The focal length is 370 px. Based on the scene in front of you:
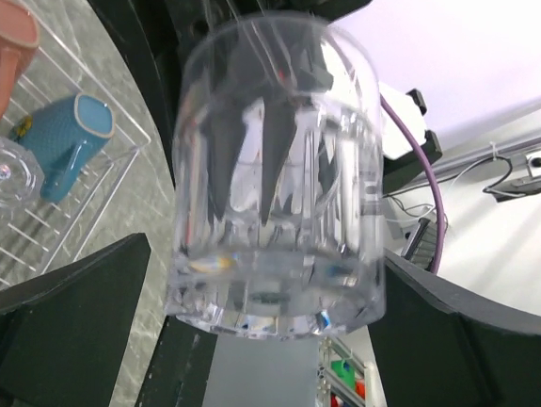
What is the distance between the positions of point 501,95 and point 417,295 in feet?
2.977

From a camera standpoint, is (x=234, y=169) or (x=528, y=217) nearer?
(x=234, y=169)

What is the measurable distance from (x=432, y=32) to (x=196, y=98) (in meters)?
0.754

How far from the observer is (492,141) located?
2.826ft

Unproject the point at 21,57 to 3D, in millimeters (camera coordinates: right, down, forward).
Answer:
(-248, -145, 358)

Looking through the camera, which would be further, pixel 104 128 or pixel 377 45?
pixel 377 45

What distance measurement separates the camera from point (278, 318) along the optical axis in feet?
0.349

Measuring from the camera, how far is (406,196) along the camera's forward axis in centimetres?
95.4

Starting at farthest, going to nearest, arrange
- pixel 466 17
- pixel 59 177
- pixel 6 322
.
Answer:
pixel 466 17
pixel 59 177
pixel 6 322

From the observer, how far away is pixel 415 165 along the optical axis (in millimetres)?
437

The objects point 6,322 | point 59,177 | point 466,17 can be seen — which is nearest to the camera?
point 6,322

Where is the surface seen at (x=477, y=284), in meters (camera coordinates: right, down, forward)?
(0.760, 0.295, 1.355)

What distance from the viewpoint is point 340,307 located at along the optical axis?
0.333ft

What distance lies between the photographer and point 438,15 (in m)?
0.698

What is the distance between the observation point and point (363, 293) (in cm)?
9.8

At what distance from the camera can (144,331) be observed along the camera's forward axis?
543mm

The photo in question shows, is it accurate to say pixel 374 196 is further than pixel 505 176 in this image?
No

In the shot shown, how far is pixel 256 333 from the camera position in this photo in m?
0.114

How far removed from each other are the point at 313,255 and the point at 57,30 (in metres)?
0.664

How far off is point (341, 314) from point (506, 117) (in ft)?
3.105

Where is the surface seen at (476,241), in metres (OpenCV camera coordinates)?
(0.673, 0.124, 1.205)

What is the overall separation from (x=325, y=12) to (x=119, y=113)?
48.9 cm

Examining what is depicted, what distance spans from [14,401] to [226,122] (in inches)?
3.28
